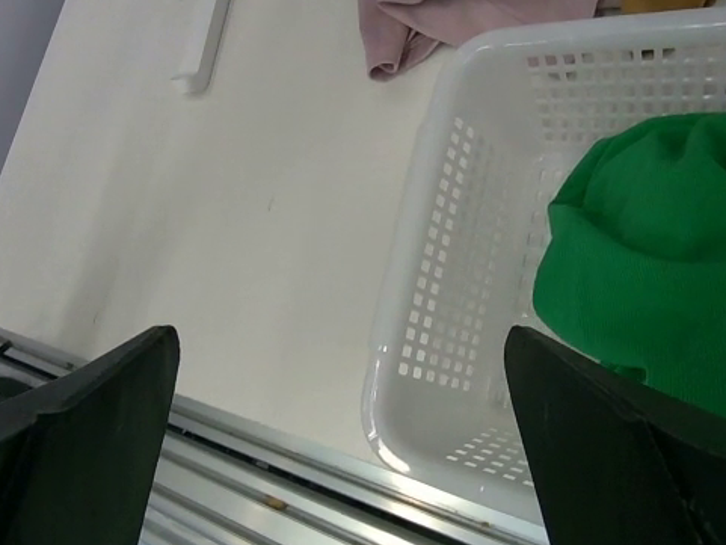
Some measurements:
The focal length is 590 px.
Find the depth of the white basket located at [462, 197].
That's 37.5 cm.
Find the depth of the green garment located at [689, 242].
That's 27.3 cm.
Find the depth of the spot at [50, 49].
That's 79.2 cm.
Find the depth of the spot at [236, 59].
That's 61.0 cm.
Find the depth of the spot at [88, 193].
That's 67.1 cm.
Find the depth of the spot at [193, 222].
That's 57.8 cm.
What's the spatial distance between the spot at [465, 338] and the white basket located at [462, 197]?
That's roughly 9.2 cm.
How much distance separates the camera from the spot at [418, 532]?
Maybe 41.8 cm.
